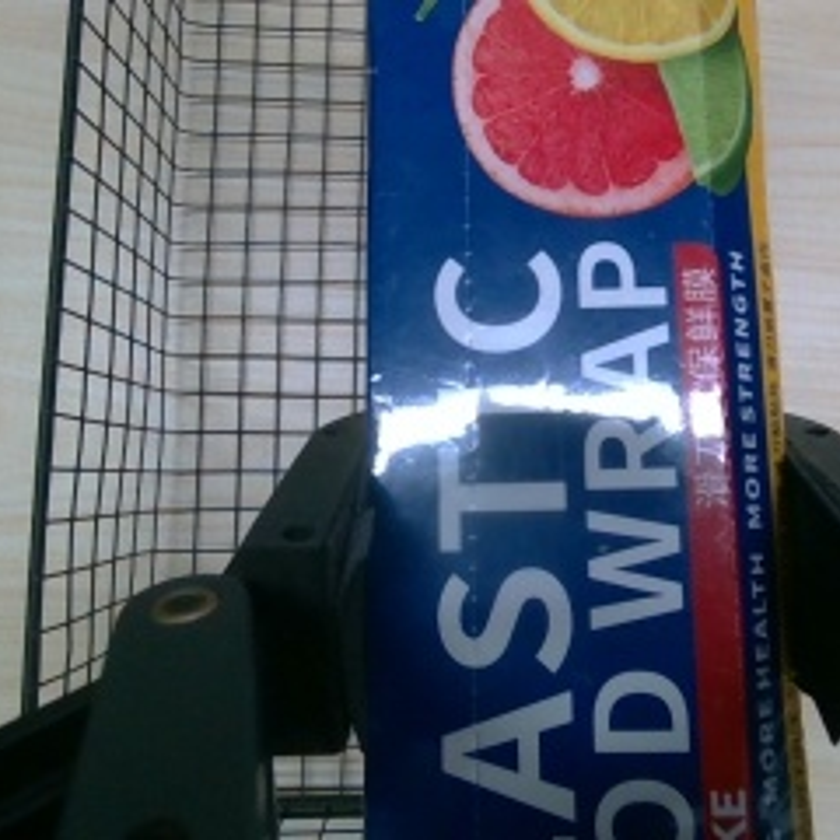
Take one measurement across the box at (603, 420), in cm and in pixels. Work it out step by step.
True size ~ 4.2 cm
Opposite edges: (376, 420), (778, 420)
Size in the image = 778 - 376 = 402 px
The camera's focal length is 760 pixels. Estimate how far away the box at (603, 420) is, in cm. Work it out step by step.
Depth = focal length * true size / size in the image = 760 * 4.2 / 402 = 7.9 cm
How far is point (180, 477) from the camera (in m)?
0.254
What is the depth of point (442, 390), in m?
0.078
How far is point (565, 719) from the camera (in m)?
0.073
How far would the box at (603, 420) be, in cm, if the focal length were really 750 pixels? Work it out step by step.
Depth = focal length * true size / size in the image = 750 * 4.2 / 402 = 7.8 cm
